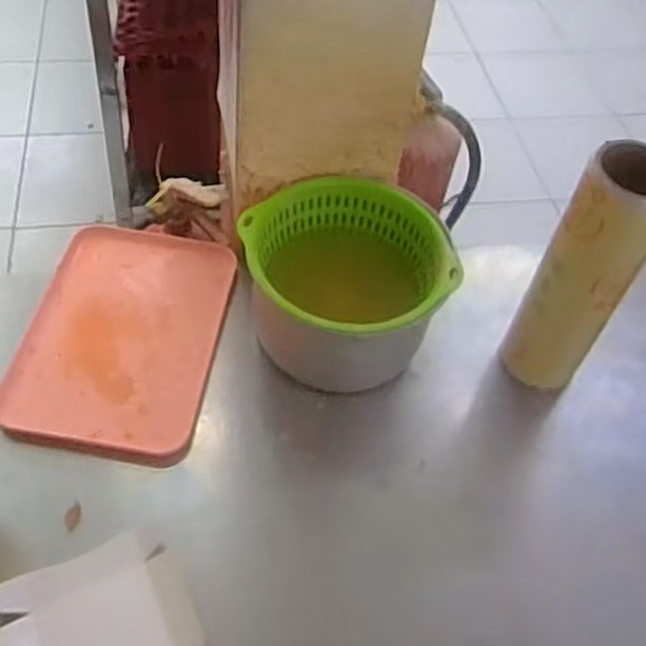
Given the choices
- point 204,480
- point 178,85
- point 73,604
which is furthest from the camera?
point 178,85

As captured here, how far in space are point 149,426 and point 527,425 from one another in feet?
1.49

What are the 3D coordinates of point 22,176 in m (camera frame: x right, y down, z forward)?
(-0.924, -0.453, 2.287)

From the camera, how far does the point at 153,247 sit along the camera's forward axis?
1013 millimetres

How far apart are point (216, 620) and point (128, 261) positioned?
1.500 ft

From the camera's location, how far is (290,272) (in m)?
0.93

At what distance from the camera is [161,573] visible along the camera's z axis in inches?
30.31

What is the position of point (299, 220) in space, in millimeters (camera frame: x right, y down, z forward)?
(-29, -127, 925)

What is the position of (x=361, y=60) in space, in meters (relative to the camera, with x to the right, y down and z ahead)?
(0.042, -0.285, 0.802)

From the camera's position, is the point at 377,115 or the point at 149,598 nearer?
the point at 149,598

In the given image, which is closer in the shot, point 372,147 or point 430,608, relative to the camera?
point 430,608

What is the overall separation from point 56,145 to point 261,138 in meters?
1.67

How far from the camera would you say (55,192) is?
91.57 inches

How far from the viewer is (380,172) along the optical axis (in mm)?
930

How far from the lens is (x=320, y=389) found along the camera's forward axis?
35.70 inches

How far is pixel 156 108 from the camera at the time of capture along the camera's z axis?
6.167 ft

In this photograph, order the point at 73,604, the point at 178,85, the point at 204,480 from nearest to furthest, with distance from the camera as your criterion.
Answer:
the point at 73,604 < the point at 204,480 < the point at 178,85

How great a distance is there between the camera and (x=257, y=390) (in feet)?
2.96

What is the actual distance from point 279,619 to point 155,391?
0.28 meters

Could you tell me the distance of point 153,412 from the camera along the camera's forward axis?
87.0cm

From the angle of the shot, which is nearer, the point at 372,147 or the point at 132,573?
the point at 132,573

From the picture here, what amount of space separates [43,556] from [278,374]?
0.31 m

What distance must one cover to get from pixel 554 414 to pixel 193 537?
0.46 meters
